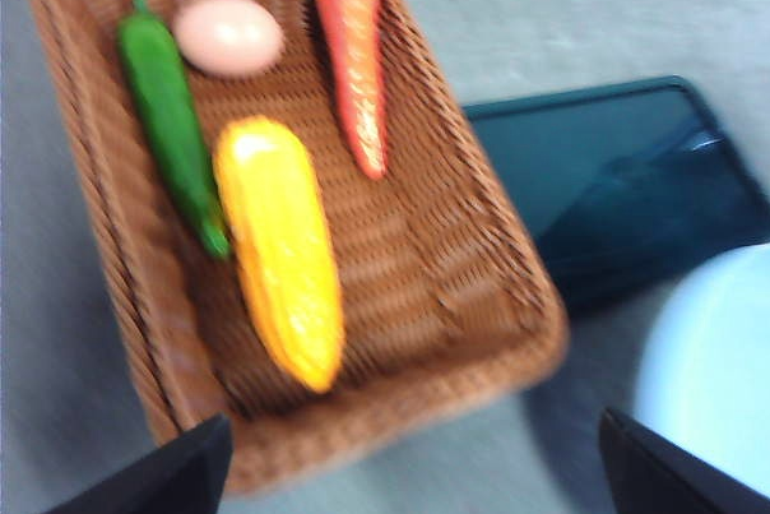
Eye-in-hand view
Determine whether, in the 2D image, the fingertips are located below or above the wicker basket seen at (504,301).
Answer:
below
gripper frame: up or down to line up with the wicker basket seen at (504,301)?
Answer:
down
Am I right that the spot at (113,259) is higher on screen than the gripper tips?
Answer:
yes
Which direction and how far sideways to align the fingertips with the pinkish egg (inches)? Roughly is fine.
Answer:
left: 4 in
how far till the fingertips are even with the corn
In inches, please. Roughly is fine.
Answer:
roughly 6 in
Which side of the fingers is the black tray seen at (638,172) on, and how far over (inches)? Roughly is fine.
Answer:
right: 7 in
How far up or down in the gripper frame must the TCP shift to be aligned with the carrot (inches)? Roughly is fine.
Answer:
up: 3 in
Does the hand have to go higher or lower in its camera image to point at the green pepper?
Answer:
up
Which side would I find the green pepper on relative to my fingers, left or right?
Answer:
left
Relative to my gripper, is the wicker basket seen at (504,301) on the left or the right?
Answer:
right
